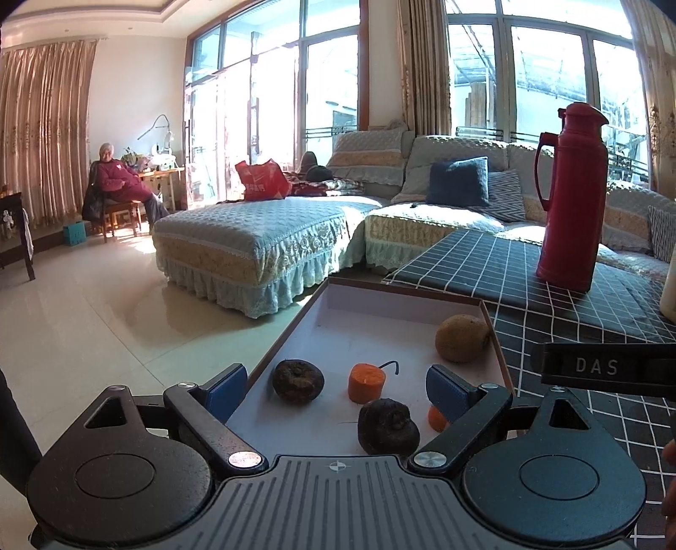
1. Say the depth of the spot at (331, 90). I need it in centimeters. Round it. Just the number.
264
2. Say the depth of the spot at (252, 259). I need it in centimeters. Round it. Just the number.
115
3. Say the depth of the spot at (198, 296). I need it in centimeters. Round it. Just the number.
147
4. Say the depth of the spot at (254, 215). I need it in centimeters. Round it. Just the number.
135
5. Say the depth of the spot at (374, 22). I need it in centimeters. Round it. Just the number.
206
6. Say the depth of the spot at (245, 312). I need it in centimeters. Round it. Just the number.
128
